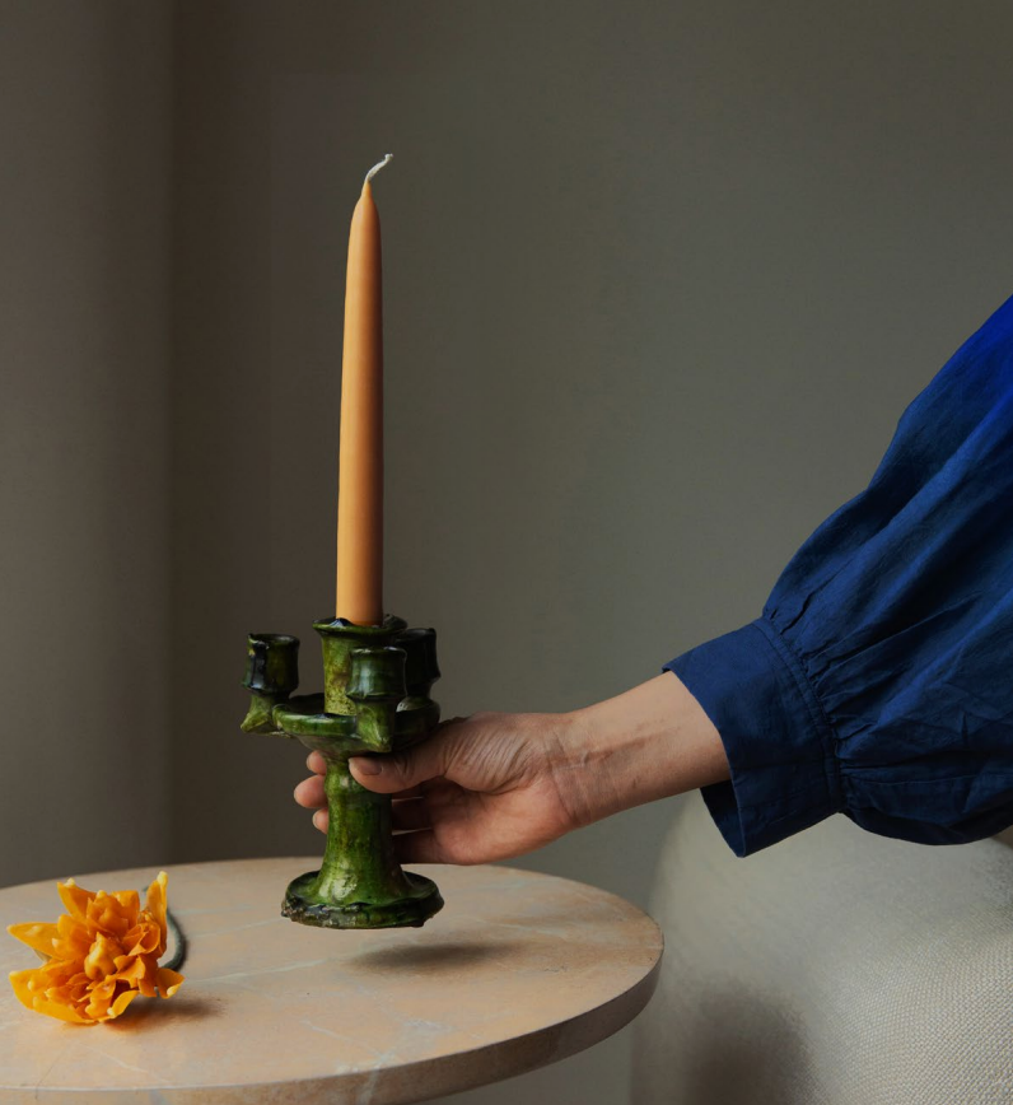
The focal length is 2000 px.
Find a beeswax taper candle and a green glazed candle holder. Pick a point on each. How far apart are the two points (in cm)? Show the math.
Beeswax taper candle: pixel (362, 425), depth ~ 95.8 cm
Green glazed candle holder: pixel (340, 732), depth ~ 96.9 cm
Gap across the image ~ 14.8 cm
Depth gap = 96.9 - 95.8 = 1.1 cm
Distance = sqrt(gap across the image**2 + depth gap**2) = sqrt(14.8**2 + 1.1**2) = 14.8 cm
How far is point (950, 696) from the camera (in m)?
1.014
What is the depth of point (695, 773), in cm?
105.9
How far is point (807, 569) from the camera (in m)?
1.076
